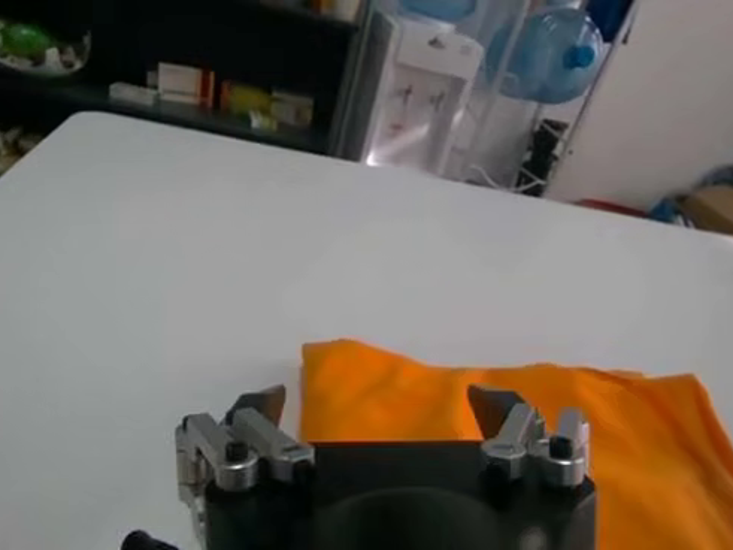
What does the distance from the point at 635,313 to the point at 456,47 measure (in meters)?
1.173

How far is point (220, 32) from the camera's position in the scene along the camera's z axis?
1618 mm

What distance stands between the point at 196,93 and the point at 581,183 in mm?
1645

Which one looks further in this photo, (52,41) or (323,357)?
(52,41)

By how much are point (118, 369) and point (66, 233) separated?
150 millimetres

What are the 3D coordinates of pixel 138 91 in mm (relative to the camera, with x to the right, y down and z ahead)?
(-723, -577, 1542)

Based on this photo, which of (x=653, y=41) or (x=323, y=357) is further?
(x=653, y=41)

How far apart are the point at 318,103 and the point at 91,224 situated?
4.967 feet

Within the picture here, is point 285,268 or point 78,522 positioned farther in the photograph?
point 285,268

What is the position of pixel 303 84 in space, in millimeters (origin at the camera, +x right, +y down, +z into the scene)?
(-223, -672, 1746)

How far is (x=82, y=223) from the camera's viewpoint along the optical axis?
38.3 cm

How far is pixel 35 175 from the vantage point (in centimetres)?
42.1

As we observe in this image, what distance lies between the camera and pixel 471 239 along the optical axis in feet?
1.755

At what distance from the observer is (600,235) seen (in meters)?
0.641

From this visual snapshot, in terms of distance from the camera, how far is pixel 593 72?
148.4cm

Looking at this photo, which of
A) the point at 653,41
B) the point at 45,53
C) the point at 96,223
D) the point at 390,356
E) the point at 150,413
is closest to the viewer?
the point at 150,413

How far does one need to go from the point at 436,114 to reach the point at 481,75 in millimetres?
230

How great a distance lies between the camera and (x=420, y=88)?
1.504 metres

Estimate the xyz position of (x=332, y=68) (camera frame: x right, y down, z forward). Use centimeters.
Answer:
(-12.1, -72.1, 172.8)

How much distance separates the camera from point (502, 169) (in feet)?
6.812

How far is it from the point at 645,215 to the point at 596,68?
106.7cm

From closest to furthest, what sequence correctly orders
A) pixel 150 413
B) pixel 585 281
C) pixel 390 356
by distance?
pixel 150 413 → pixel 390 356 → pixel 585 281

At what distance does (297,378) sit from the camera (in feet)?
1.014
